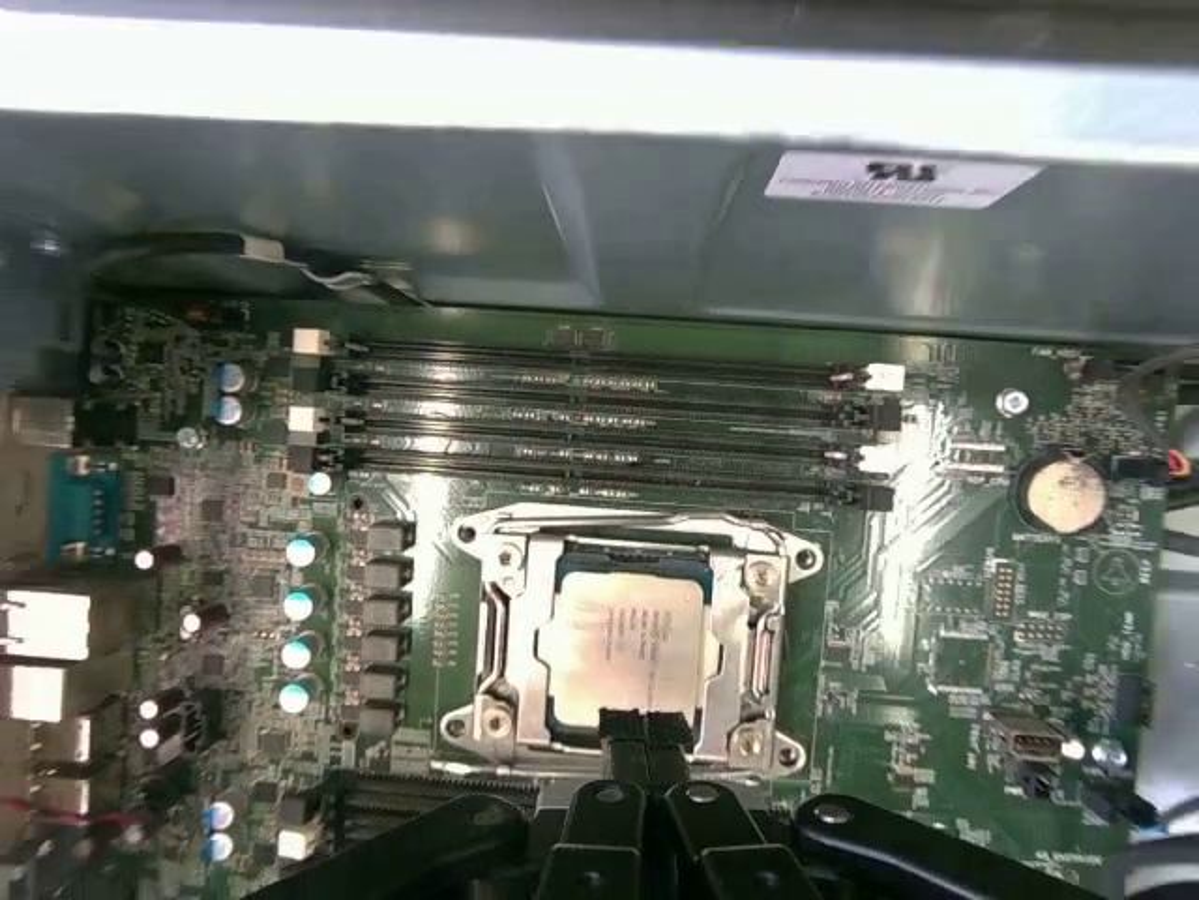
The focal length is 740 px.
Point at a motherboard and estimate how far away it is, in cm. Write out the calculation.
Location: (418, 539)
Opposite edges: (147, 596), (1151, 621)
Span in pixels = √((1151 - 147)² + (621 - 596)²) = 1004 px
Physical span ≈ 28.6 cm
Distance = focal length · physical span / span in pixels = 740 · 28.6 / 1004 = 21.1 cm
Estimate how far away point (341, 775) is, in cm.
21.5
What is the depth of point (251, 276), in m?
0.19
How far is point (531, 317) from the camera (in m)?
0.21
